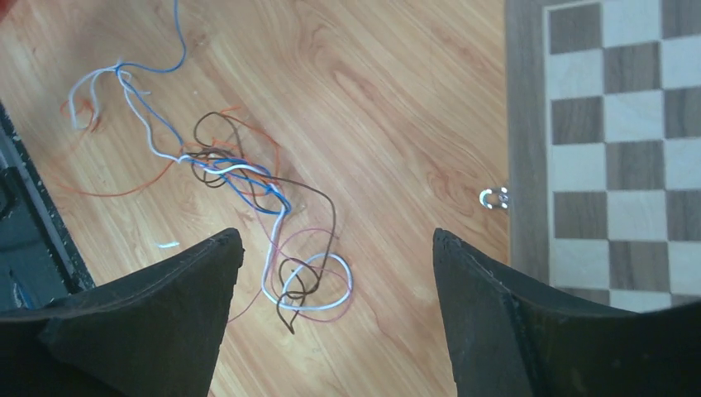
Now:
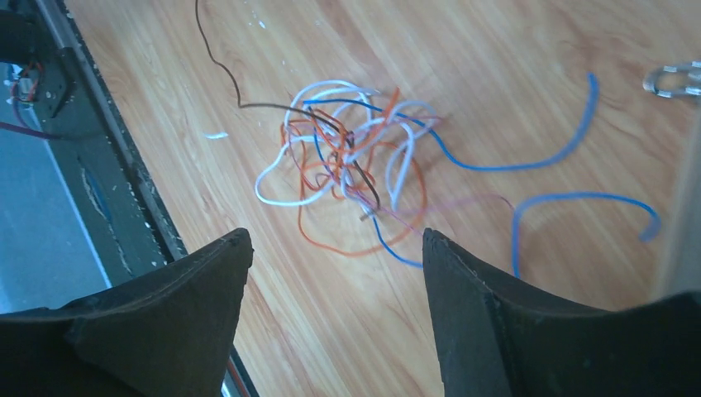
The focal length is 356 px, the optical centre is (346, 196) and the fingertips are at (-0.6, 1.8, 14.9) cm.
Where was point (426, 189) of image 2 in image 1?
[346, 273]
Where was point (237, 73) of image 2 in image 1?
[189, 191]
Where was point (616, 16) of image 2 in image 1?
[456, 158]
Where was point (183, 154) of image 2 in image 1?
[133, 262]
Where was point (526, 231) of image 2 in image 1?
[424, 304]
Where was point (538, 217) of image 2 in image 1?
[431, 295]
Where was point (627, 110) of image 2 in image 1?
[472, 217]
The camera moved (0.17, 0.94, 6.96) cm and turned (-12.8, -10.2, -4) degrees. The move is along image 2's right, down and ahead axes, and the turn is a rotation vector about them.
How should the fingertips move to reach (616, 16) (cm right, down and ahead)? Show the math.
Match in image 1: (456, 158)
Lens distortion: small
Corrected for the turn = (456, 158) rotated by (12.8, 10.2, 4) degrees = (544, 79)
Shift in x = 544 - 616 = -72 px
Pixels from centre = 544 - 346 = 198 px
Depth = (focal length · move right - pixels from centre · move ahead) / shift = (356 · 0.17 - 198 · 6.96) / (-72) = (60.52 - 1378.08) / (-72) = -1317.56 / (-72) = 18.3 cm
Right of the camera ≈ 14.0 cm
Down from the camera ≈ -9.4 cm
From the fingertips = (right, down, depth) - fingertips = (14.0, -9.4, 18.3) - (-0.6, 1.8, 14.9) = (14.6, -11.2, 3.4) cm
Would closing now pinch that exact spot? no
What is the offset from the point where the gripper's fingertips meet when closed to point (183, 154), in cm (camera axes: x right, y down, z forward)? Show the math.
Match in image 1: (133, 262)
Lens distortion: small
Corrected for the turn = (133, 262) rotated by (12.8, 10.2, 4) degrees = (212, 168)
Shift in x = 212 - 183 = 29 px
Pixels from centre = 212 - 346 = -134 px
Depth = (focal length · move right - pixels from centre · move ahead) / shift = (356 · 0.17 - (-134) · 6.96) / 29 = (60.52 - (-932.64)) / 29 = 993.16 / 29 = 34.2 cm
Right of the camera ≈ -15.9 cm
Down from the camera ≈ -4.1 cm
From the fingertips = (right, down, depth) - fingertips = (-15.9, -4.1, 34.2) - (-0.6, 1.8, 14.9) = (-15.3, -5.9, 19.3) cm
Would closing now pinch that exact spot? no
